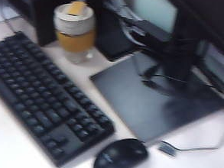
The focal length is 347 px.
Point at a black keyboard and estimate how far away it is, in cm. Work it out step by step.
Position in the image: (43, 97)
Edges: (15, 118), (67, 76)
Apparent size = √((67 − 15)² + (118 − 76)²) = 67 px
True size ≈ 13.7 cm
Distance from the camera = focal length × true size ÷ apparent size = 347 × 13.7 ÷ 67 = 71.0 cm
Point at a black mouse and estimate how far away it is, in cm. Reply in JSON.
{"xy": [120, 157], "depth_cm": 62.7}
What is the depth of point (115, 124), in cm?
71.5
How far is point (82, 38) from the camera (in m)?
0.757
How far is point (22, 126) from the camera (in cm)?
70.3
